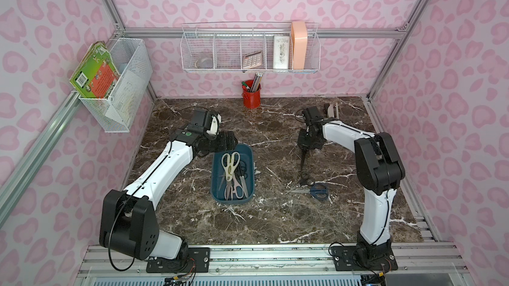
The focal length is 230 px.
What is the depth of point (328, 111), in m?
1.14
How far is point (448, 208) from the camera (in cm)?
80.4
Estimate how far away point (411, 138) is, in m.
0.99
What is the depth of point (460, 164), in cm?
76.2
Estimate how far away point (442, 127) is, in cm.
83.1
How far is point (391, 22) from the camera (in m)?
0.96
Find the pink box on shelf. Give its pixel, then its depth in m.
(299, 35), 0.826 m
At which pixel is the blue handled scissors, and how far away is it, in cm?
(305, 185), 91.8 cm
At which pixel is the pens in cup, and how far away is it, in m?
(257, 80), 1.139 m
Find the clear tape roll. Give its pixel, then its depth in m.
(203, 63), 0.945 m
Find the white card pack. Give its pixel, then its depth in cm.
(281, 44), 93.4 cm
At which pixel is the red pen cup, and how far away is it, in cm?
(251, 100), 117.4 cm
